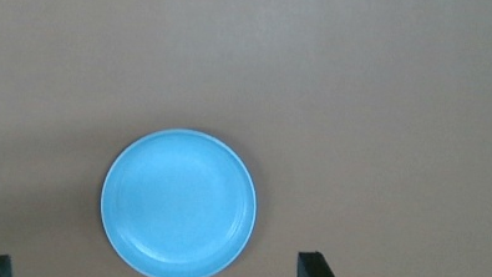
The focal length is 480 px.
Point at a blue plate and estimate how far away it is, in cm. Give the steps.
Location: (178, 206)
Opposite edges: (101, 205), (255, 205)
Size in pixels = 255 − 101 = 154 px
True size ≈ 19.7 cm
Depth = focal length × true size / size in pixels = 480 × 19.7 / 154 = 61.4 cm
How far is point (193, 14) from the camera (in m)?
0.62
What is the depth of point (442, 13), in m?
0.62
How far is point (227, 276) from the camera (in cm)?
63.8
